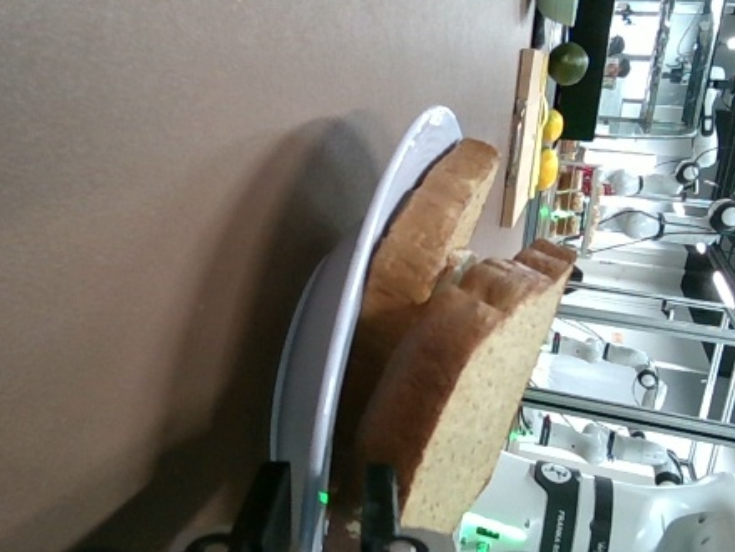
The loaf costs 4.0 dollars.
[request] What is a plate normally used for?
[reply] Holding or serving food
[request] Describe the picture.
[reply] A sideways view shows thick pieces of bread on a pale dish on a brown surface, with yellow and green fruit and white robot arms in the background.
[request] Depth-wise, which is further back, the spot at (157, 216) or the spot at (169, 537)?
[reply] spot at (169, 537)
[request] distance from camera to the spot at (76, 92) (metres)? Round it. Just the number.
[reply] 0.11
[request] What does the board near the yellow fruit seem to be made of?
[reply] Wood
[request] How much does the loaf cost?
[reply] The loaf costs 4.0 dollars.
